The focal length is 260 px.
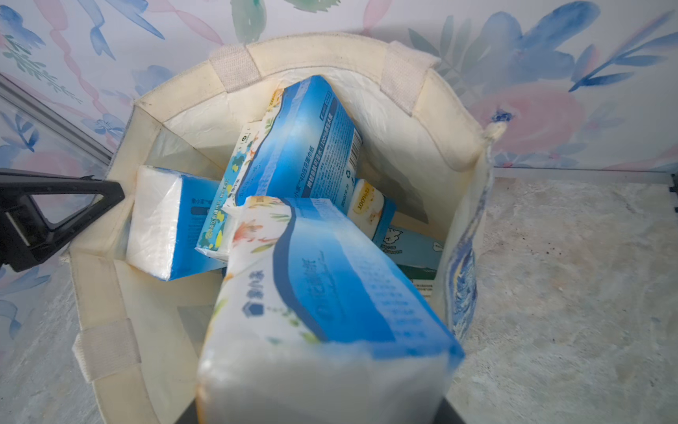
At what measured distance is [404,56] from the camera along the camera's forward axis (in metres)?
0.19

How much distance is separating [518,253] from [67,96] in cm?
89.0

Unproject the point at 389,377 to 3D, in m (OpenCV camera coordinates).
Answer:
(0.012, 0.036, 0.062)

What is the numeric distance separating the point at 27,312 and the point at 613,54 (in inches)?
42.09

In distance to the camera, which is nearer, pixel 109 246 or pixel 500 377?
pixel 109 246

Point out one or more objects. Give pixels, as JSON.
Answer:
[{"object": "clamped tissue pack", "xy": [322, 320]}]

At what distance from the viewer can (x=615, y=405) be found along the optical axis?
12.08 inches

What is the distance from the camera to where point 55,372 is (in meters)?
0.46

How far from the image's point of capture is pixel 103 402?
0.18m

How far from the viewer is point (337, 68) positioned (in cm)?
22.9

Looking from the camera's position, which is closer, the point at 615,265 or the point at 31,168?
the point at 615,265

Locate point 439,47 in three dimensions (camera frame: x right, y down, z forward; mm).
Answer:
(118, -182, 324)

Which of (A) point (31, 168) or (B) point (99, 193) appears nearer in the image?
(B) point (99, 193)

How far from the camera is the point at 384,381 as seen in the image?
0.203ft

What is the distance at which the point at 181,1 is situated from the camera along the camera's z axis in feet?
1.09

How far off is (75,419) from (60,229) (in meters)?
0.43

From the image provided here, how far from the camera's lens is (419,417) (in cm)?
6.4

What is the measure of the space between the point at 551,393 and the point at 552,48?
0.36m
